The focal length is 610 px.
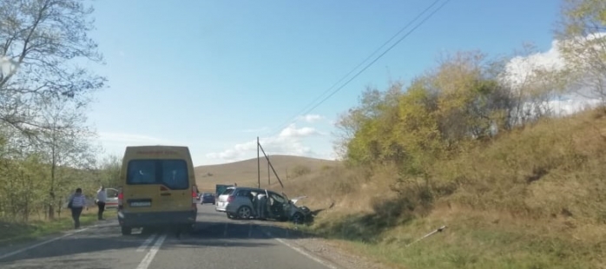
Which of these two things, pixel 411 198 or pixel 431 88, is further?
pixel 431 88

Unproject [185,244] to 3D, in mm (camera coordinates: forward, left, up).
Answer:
(15781, 3052, -2849)

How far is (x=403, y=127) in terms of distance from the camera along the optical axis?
2603 cm

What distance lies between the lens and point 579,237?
38.5 feet

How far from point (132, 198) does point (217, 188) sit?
50.7 m

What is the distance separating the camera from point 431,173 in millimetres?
22391

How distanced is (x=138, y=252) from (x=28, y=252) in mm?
2850

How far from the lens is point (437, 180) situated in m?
21.7

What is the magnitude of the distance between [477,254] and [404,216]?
7.65 m

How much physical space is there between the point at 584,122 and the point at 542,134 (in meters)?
1.30

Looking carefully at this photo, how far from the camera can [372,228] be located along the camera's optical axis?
21.9m

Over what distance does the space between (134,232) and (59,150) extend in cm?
1298

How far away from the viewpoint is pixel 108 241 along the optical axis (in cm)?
1669

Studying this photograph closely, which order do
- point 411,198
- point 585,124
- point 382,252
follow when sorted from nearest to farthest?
1. point 382,252
2. point 585,124
3. point 411,198

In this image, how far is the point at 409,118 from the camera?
26.0 metres

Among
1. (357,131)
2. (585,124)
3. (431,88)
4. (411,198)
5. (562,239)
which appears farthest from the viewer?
(357,131)

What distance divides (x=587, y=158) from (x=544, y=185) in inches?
51.4

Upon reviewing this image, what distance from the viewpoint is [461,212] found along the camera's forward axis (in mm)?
17875

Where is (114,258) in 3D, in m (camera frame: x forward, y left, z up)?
(12.77, 3.97, -2.60)

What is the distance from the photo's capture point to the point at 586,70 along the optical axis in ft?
70.0

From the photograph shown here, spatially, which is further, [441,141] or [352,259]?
[441,141]

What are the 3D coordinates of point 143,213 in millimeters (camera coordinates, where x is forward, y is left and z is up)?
(17500, 4583, -2260)

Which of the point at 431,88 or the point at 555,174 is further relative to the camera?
the point at 431,88
